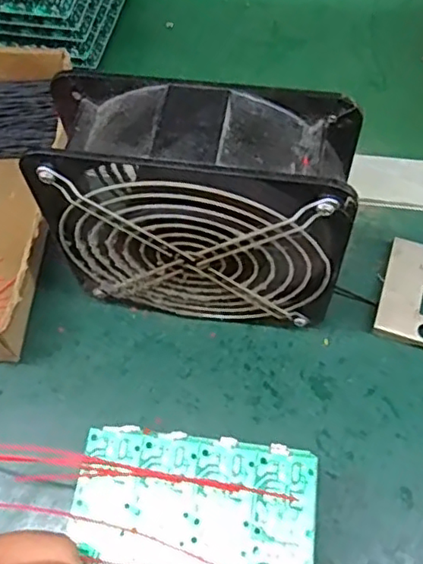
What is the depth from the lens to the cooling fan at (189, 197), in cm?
32.7
